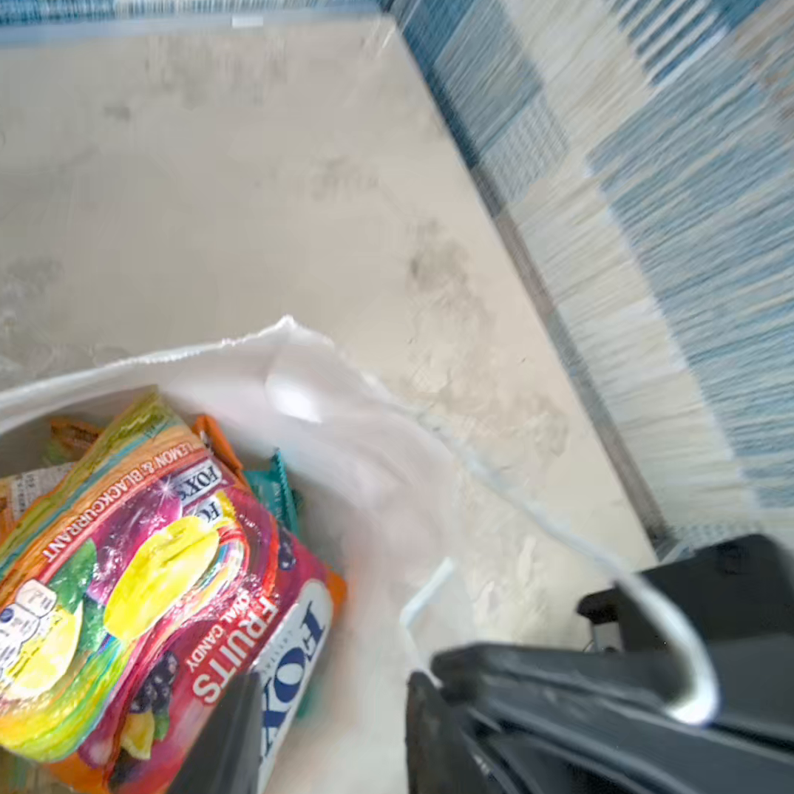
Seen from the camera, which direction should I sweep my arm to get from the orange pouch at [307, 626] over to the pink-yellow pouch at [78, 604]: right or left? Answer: left
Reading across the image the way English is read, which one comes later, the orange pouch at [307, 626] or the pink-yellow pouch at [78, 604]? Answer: the orange pouch
